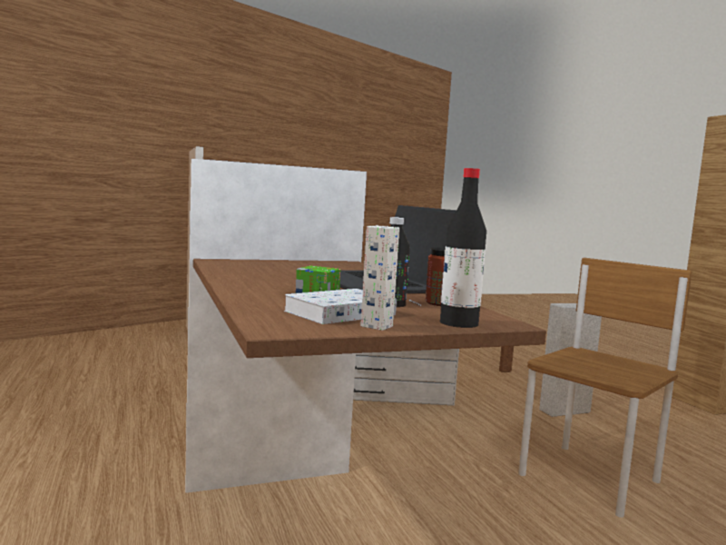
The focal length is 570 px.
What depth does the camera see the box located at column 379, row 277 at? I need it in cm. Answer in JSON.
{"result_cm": 102.7}
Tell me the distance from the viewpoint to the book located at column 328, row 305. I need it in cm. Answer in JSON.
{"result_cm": 106.0}
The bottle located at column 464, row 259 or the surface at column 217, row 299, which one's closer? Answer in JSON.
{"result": "bottle located at column 464, row 259"}
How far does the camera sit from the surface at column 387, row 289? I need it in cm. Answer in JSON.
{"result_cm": 103.0}
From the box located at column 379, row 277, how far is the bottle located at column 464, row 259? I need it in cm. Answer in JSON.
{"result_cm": 17.2}
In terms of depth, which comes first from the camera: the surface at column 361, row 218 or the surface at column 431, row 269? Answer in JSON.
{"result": "surface at column 431, row 269"}
